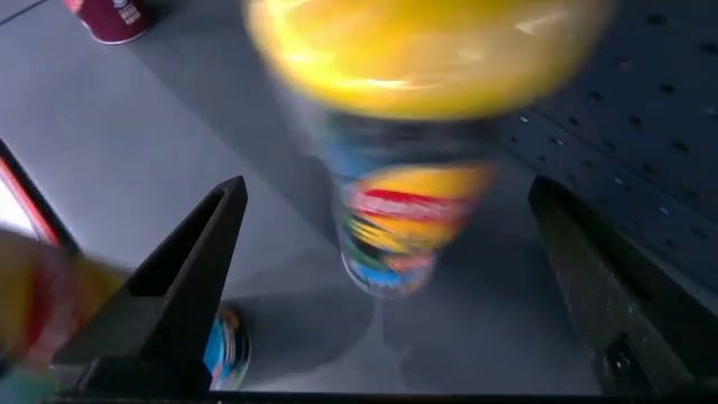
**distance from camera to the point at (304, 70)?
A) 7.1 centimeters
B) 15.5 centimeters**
A)

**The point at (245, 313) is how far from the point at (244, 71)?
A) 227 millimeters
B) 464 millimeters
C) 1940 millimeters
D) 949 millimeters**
A)

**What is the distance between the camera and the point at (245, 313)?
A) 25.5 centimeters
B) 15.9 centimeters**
A)

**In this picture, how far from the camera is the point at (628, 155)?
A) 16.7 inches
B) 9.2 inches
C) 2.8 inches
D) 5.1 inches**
B)

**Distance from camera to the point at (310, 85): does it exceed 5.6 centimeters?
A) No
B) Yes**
B)

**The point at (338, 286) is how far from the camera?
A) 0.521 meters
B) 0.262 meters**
B)

